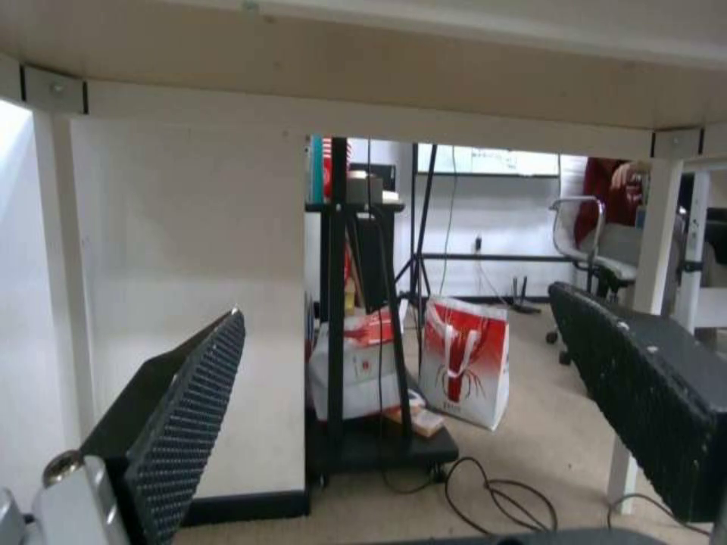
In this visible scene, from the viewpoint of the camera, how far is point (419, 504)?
0.926m

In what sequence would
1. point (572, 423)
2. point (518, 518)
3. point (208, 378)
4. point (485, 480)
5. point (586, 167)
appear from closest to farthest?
point (208, 378), point (518, 518), point (485, 480), point (572, 423), point (586, 167)

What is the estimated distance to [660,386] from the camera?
7.6 cm

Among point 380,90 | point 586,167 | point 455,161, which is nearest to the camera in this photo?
point 380,90

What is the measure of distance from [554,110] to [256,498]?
856 millimetres

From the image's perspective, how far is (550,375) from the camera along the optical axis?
174.5 cm

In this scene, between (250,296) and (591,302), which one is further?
(250,296)

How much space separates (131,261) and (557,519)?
3.526 ft

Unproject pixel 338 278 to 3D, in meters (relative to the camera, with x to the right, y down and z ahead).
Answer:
(-0.061, 0.002, 0.953)

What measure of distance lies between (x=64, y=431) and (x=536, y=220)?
10.537ft

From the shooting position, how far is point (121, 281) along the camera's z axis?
0.750 m

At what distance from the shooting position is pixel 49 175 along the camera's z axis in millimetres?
648

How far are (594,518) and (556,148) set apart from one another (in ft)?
2.259

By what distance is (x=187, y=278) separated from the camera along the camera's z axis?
2.531 feet

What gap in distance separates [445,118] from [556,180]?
2819 mm

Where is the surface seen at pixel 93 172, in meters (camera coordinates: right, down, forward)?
(-0.528, -0.156, 0.716)

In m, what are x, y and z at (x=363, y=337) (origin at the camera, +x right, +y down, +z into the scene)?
(0.002, 0.134, 1.101)

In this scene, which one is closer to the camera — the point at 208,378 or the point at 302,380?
the point at 208,378

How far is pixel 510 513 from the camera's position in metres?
0.908

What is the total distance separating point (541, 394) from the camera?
5.126 feet

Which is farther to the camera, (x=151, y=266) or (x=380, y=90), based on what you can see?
(x=151, y=266)

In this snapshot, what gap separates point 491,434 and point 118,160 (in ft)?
3.948

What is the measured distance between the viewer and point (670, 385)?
7.4 cm
